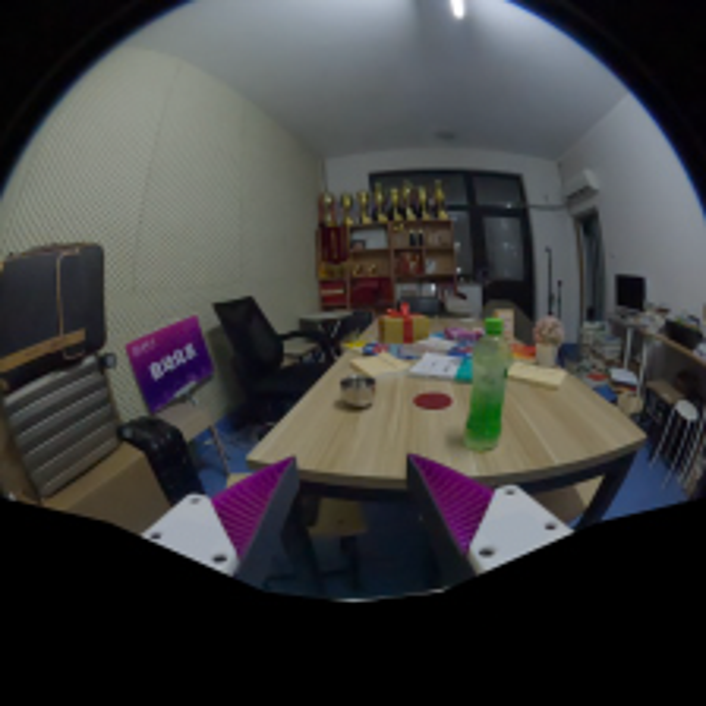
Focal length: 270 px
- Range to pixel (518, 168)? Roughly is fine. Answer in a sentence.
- I'd say 9 ft.
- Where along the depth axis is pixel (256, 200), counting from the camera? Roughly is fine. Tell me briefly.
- Roughly 7 ft from the viewpoint.
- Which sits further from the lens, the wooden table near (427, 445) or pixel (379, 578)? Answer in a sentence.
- It would be pixel (379, 578).
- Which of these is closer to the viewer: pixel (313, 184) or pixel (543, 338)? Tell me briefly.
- Pixel (543, 338), I think.
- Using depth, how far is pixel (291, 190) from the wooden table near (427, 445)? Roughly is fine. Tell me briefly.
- About 10 ft apart.
